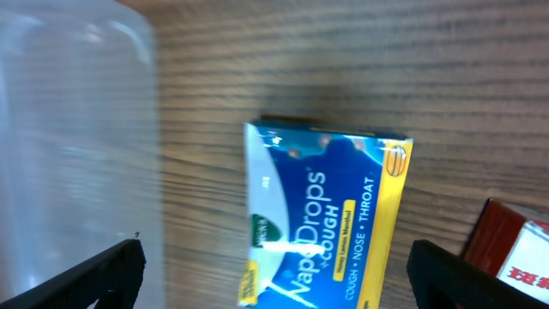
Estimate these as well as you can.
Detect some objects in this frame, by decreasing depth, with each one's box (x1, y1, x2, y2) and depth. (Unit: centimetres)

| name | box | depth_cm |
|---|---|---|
| clear plastic container | [0, 0, 164, 308] | 19.7 |
| red and white box | [463, 199, 549, 304] | 13.6 |
| blue cough drops box | [238, 119, 413, 309] | 12.4 |

